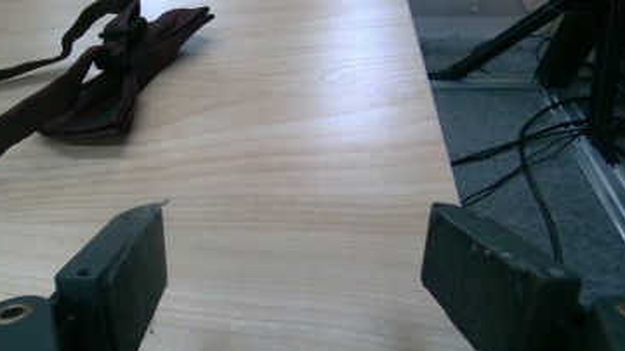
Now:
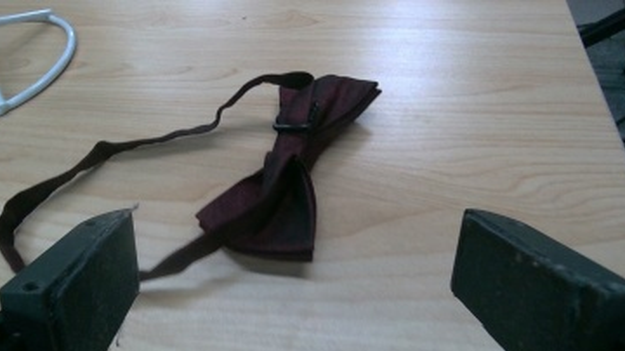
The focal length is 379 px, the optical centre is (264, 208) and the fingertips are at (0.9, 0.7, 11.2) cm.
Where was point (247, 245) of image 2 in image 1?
[61, 129]
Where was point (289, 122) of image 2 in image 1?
[110, 29]
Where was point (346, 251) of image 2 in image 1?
[164, 134]
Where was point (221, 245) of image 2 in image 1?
[34, 132]
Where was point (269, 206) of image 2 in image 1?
[91, 97]
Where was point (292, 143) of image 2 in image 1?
[111, 45]
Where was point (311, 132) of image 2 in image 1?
[137, 41]
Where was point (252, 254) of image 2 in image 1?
[66, 138]
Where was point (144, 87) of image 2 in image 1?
[17, 42]
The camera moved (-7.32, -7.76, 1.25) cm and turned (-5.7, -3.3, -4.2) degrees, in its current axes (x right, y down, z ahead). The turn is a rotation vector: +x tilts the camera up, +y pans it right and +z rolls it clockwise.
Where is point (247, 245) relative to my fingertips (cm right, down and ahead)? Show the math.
In image 1: (61, 129)
Lens distortion: small
Corrected for the turn = (61, 129) rotated by (5.7, 3.3, 4.2) degrees = (91, 78)
Disparity in y = 78 - 245 = -167 px
Pixels from centre = 78 - 208 = -130 px
Depth = (focal length * move down - pixels from centre * move ahead) / disparity = (379 * (-7.76) - (-130) * 1.25) / (-167) = (-2941.04 - (-162.5)) / (-167) = -2778.54 / (-167) = 16.6 cm
Right of the camera = (x - centre x) * depth / focal length = (247 - 264) * 16.6 / 379 = -0.7 cm
Down from the camera = (y - centre y) * depth / focal length = (245 - 208) * 16.6 / 379 = 1.6 cm
Offset = (right, down, depth) - fingertips = (-0.7, 1.6, 16.6) - (0.9, 0.7, 11.2) = (-1.6, 0.9, 5.4) cm
Between the fingers? no
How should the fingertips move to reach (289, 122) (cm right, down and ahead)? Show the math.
In image 1: (110, 29)
Lens distortion: small
Corrected for the turn = (110, 29) rotated by (5.7, 3.3, 4.2) degrees = (142, -26)
Disparity in y = -26 - 122 = -148 px
Pixels from centre = -26 - 208 = -234 px
Depth = (focal length * move down - pixels from centre * move ahead) / disparity = (379 * (-7.76) - (-234) * 1.25) / (-148) = (-2941.04 - (-292.5)) / (-148) = -2648.54 / (-148) = 17.9 cm
Right of the camera = (x - centre x) * depth / focal length = (289 - 264) * 17.9 / 379 = 1.2 cm
Down from the camera = (y - centre y) * depth / focal length = (122 - 208) * 17.9 / 379 = -4.1 cm
Offset = (right, down, depth) - fingertips = (1.2, -4.1, 17.9) - (0.9, 0.7, 11.2) = (0.3, -4.8, 6.7) cm
Between the fingers? no
